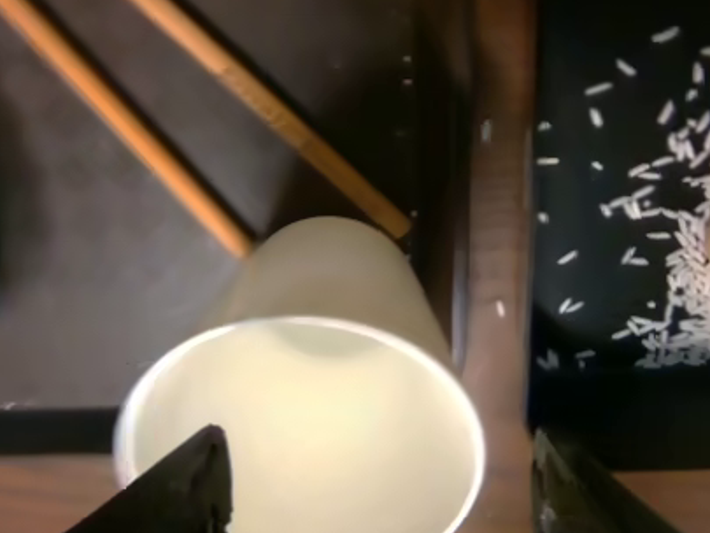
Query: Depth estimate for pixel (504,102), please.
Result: about 16.8cm
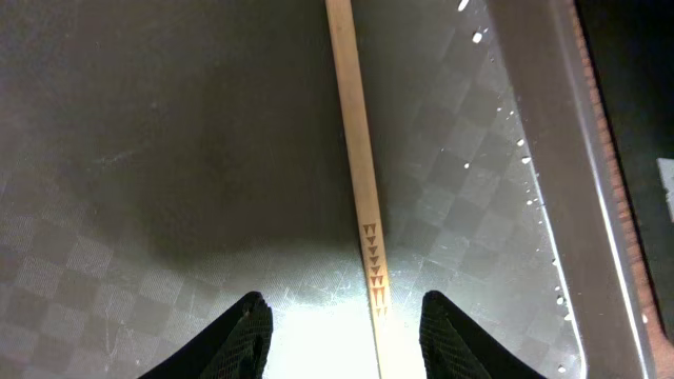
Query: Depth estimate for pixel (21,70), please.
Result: about 10.4cm
